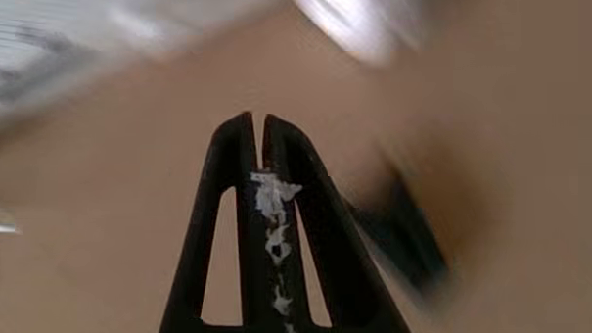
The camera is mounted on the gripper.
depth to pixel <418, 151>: 29.3 cm.
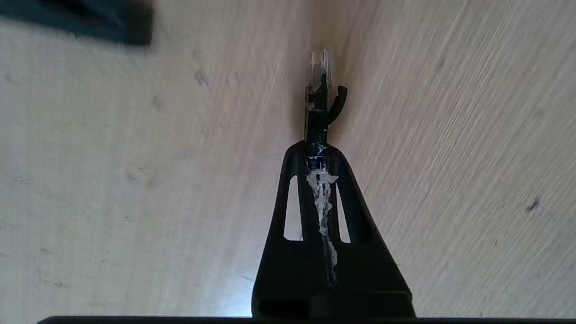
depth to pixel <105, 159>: 14.2 cm.
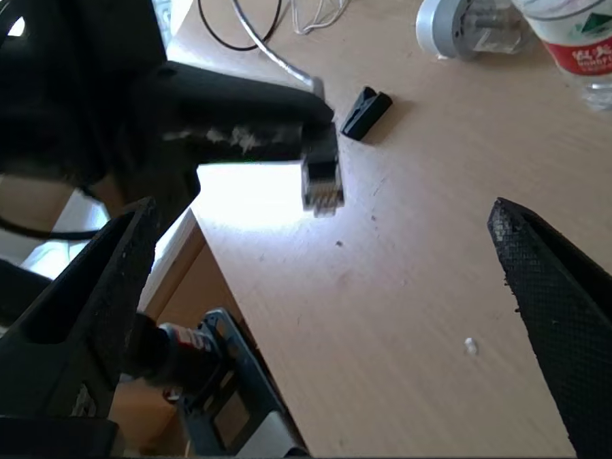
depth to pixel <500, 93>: 36.5 cm.
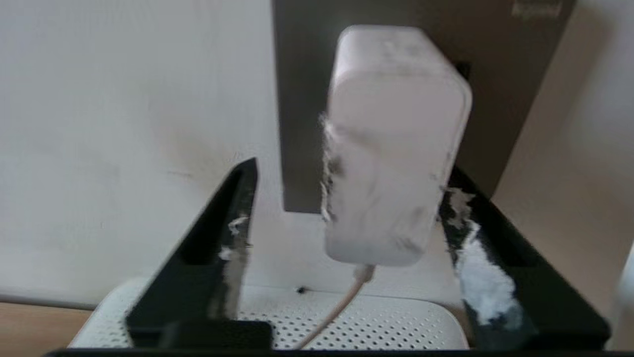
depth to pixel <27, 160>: 17.9 cm.
